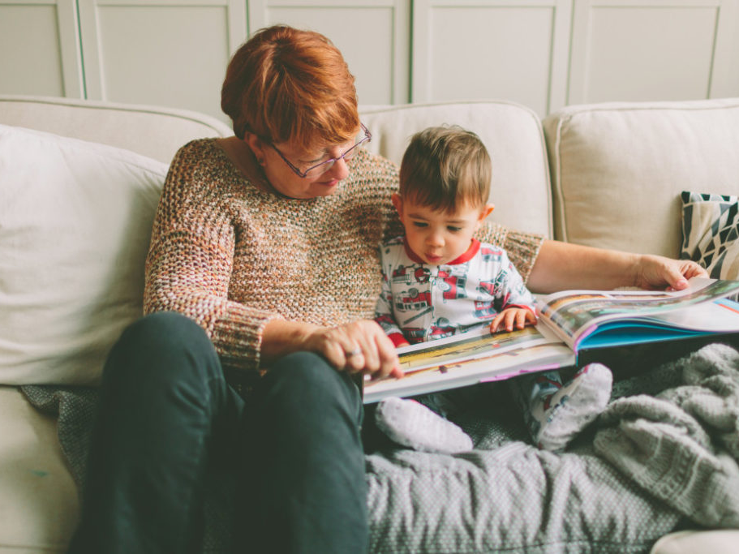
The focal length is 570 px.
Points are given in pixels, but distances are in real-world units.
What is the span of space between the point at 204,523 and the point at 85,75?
6.78 ft

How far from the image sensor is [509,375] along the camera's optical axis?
855mm

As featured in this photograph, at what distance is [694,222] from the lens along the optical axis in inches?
49.9

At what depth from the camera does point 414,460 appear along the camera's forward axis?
84 centimetres

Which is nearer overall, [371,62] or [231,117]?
[231,117]

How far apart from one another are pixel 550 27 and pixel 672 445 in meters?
1.84

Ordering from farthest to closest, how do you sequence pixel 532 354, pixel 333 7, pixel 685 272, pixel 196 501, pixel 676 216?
pixel 333 7, pixel 676 216, pixel 685 272, pixel 532 354, pixel 196 501

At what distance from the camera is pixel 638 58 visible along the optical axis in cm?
218

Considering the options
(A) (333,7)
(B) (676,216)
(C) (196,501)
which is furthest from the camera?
(A) (333,7)

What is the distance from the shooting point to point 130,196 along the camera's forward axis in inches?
43.3

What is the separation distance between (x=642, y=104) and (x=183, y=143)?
1129 mm

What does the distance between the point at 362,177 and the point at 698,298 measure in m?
0.63

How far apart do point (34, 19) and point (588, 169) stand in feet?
6.92

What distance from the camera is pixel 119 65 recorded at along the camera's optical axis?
221cm

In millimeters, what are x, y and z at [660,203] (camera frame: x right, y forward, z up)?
(669, 1332, 170)

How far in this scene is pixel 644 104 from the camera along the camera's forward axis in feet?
4.73

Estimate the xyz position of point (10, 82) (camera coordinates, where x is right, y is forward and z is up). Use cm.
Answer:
(-142, 224, 77)

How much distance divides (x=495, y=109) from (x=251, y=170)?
2.24 feet

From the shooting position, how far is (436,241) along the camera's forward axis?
1.06 metres

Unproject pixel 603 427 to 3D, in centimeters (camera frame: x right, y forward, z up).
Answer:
(35, 87, -23)

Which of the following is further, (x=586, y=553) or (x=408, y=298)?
(x=408, y=298)

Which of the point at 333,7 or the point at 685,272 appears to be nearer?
the point at 685,272

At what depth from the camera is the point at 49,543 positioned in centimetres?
74
